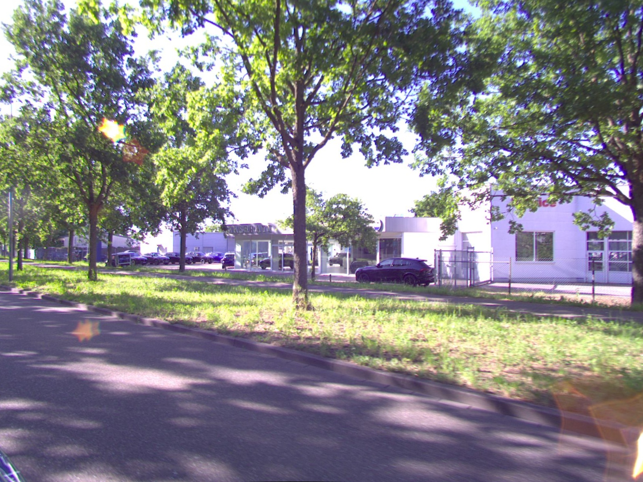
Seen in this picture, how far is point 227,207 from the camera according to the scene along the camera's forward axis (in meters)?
26.5

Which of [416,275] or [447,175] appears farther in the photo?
[416,275]

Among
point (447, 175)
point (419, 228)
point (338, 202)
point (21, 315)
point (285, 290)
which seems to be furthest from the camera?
point (419, 228)

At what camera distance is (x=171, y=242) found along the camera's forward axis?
205 ft

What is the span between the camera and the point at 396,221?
100ft

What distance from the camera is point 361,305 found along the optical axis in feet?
31.8

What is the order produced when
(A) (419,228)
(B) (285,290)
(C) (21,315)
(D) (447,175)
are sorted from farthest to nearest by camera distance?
(A) (419,228) > (D) (447,175) > (B) (285,290) > (C) (21,315)

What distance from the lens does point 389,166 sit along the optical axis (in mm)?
12086

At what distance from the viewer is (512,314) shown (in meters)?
8.77

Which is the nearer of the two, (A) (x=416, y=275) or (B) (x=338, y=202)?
(B) (x=338, y=202)

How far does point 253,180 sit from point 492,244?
65.7 feet

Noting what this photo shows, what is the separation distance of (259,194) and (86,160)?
790cm

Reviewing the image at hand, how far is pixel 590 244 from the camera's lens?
1122 inches

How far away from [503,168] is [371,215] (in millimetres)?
6880

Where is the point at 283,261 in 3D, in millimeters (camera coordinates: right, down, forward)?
(-3577, 1869, 37158)

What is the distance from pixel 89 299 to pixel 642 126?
16422 millimetres

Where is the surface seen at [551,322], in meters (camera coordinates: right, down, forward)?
(4.34, 1.50, 7.87)

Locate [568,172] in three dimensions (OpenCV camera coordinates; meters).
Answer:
(7.90, -2.13, 13.34)

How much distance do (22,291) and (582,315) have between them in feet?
57.0

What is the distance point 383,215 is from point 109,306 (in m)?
29.8

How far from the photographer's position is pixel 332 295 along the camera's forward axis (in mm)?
11709

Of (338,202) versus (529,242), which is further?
(529,242)

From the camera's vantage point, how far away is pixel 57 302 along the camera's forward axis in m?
11.4
